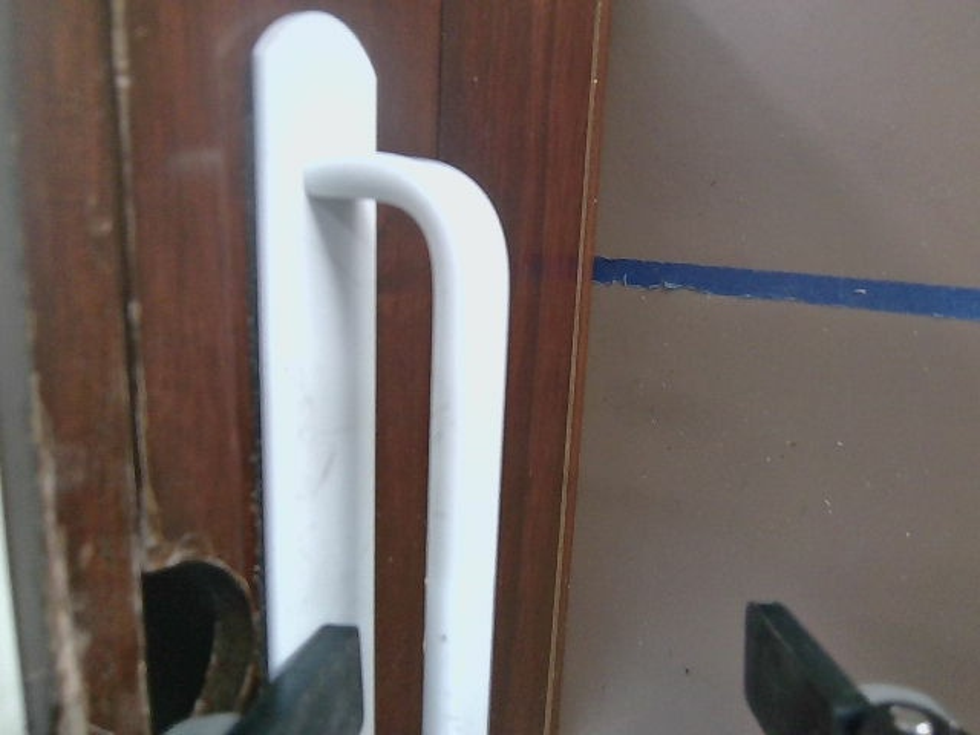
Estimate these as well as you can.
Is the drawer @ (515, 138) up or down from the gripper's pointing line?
up
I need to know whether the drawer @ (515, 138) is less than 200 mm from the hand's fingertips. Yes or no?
yes
